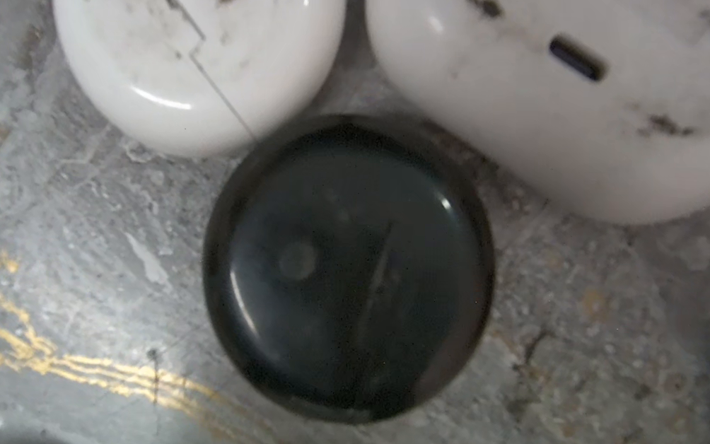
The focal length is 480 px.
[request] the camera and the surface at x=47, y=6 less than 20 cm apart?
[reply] Yep.
